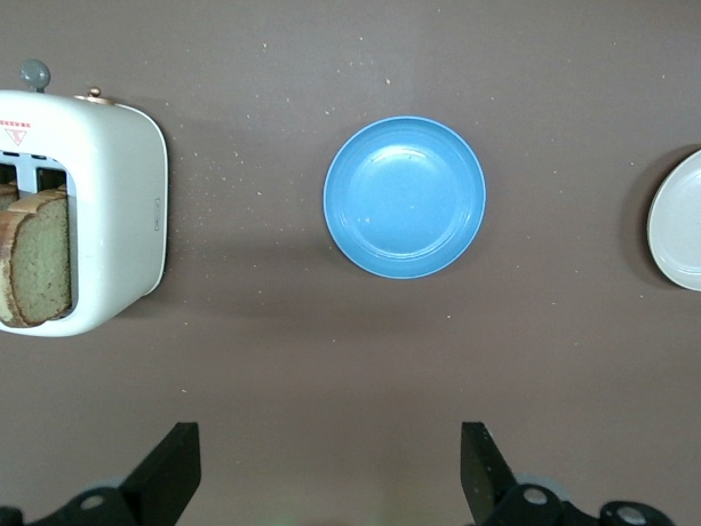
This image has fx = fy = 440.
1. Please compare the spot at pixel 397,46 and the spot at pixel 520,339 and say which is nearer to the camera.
spot at pixel 397,46
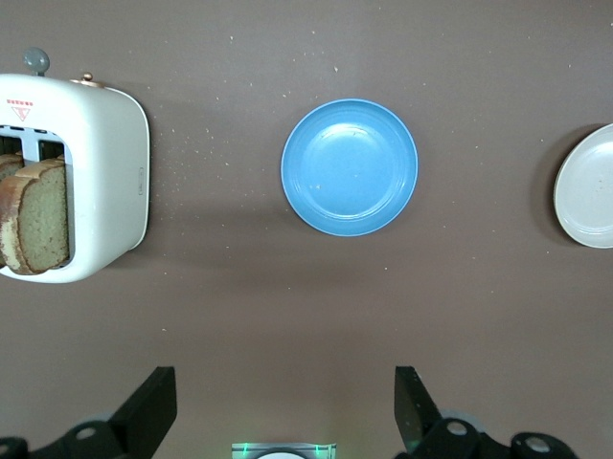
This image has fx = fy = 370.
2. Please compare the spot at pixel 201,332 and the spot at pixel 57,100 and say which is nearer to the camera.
spot at pixel 57,100
